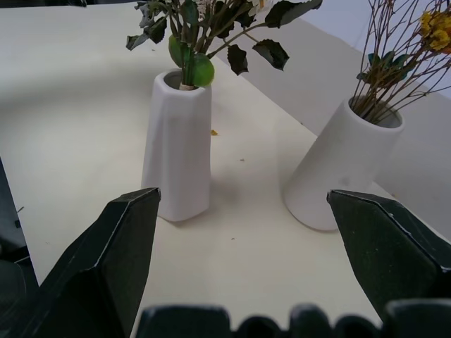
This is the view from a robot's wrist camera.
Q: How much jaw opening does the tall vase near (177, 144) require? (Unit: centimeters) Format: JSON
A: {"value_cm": 5.6}
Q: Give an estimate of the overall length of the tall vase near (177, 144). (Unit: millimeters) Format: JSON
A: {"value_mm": 148}
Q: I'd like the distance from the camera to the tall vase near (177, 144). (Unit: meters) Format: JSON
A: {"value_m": 0.235}
